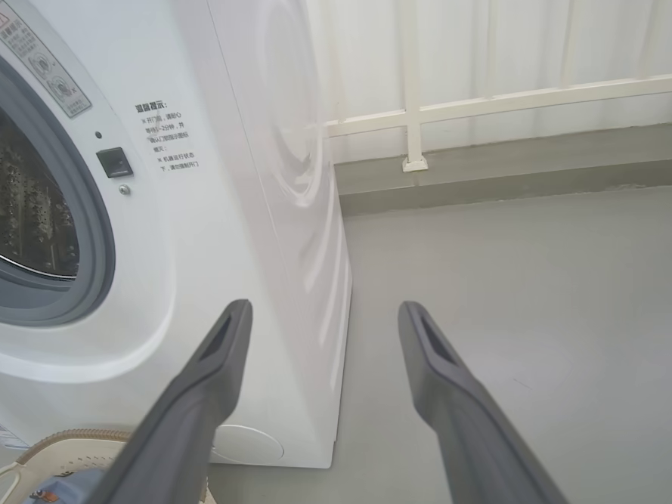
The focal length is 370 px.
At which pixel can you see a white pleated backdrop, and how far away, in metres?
[510,32], 1.034 metres

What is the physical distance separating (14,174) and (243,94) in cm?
59.8

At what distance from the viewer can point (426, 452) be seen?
509 millimetres

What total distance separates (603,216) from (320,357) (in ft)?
2.699

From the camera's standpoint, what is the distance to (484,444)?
0.211 ft

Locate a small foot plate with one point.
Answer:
(415, 163)

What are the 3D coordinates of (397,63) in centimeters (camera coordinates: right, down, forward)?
(16.9, -52.4, 108.7)

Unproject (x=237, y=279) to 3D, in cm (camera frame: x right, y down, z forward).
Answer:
(-8.3, 2.3, 30.8)

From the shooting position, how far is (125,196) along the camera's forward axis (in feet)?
0.975

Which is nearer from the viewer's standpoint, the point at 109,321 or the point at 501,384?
the point at 109,321

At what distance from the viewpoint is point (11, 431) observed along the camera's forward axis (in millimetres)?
533

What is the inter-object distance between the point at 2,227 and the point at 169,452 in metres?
0.729

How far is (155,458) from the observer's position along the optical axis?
59mm

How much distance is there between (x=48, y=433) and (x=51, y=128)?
0.496 m

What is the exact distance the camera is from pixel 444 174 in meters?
1.118

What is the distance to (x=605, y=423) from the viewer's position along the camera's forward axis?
506 mm

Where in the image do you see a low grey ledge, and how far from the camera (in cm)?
[549,161], 105.9 cm

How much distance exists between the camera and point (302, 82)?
508 mm

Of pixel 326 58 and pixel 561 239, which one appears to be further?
pixel 326 58

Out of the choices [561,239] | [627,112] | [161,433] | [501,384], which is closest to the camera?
[161,433]

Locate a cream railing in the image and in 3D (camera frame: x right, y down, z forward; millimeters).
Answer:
[549, 97], at (580, -421, 1070)
